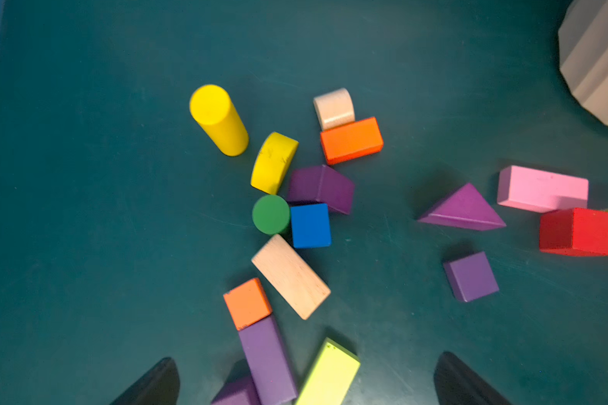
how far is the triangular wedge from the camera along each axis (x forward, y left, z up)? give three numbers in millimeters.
(197, -121, 3)
